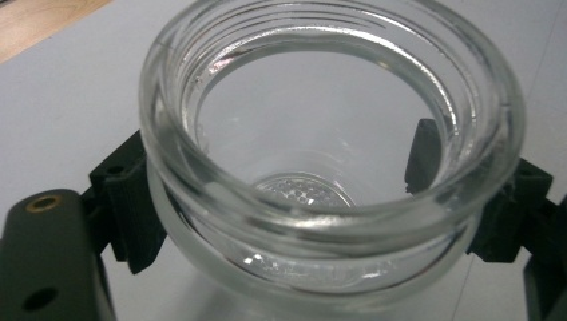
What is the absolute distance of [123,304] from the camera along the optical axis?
0.124 metres

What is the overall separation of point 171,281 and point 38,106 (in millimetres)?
140

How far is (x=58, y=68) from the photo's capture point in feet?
0.625

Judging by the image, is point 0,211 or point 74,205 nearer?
point 74,205

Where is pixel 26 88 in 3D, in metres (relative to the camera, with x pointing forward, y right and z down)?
(0.181, -0.162, -0.045)

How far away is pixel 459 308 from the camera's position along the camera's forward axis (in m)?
0.128

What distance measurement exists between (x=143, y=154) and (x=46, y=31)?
247mm

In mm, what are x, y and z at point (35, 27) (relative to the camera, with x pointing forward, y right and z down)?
(239, -206, -111)

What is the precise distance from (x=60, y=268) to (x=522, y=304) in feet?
0.563

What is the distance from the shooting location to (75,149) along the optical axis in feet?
0.527

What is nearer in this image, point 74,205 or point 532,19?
point 74,205

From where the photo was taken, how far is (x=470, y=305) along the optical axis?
0.128 metres

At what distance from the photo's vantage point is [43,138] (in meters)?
0.164

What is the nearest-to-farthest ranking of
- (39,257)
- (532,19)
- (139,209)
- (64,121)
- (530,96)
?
(39,257), (139,209), (64,121), (530,96), (532,19)

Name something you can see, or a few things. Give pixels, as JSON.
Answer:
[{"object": "jar", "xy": [321, 224]}]

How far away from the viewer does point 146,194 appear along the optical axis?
7.8 centimetres

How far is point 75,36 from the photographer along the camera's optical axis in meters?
0.206
